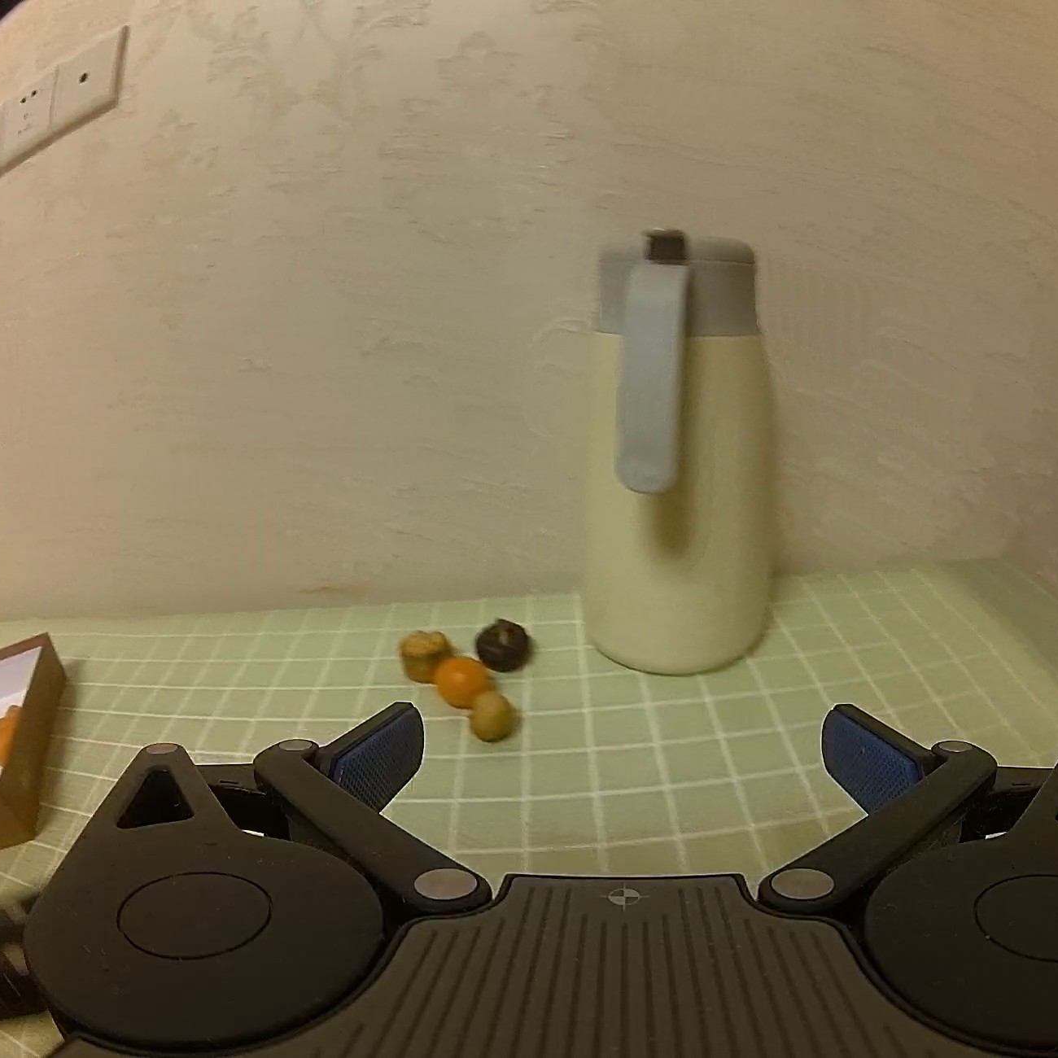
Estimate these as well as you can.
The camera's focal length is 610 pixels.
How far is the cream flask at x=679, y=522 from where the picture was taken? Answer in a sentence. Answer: The range from the camera to the cream flask at x=679, y=522 is 33.9cm.
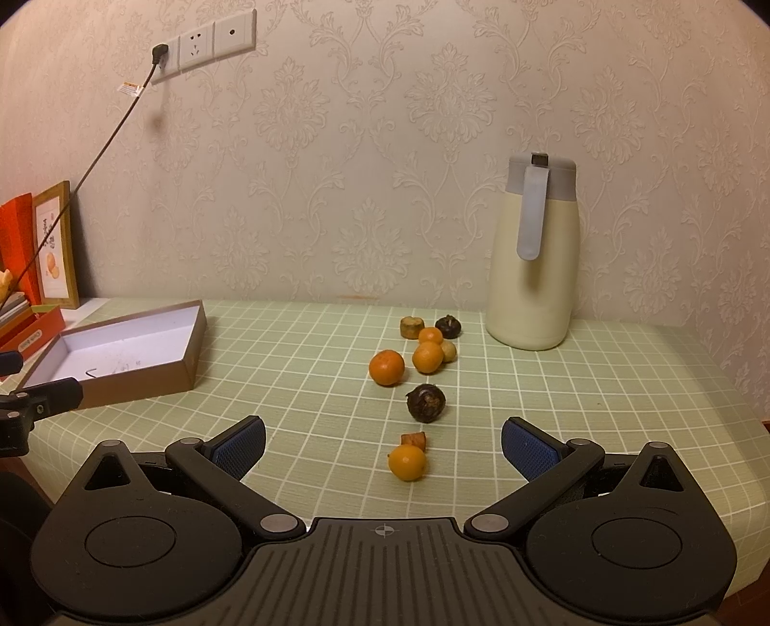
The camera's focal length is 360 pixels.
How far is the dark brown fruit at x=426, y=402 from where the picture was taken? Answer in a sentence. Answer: The range from the camera to the dark brown fruit at x=426, y=402 is 35.7cm.
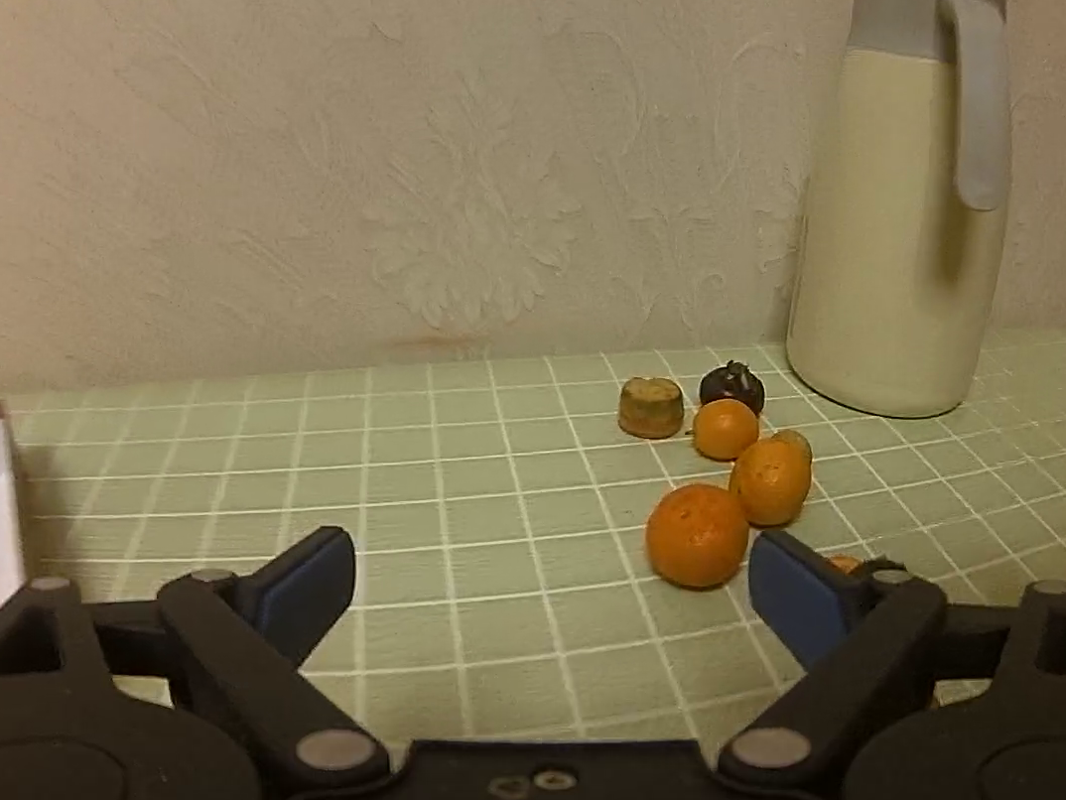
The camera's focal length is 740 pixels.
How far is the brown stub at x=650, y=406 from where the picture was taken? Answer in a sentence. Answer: The range from the camera to the brown stub at x=650, y=406 is 38.9cm.
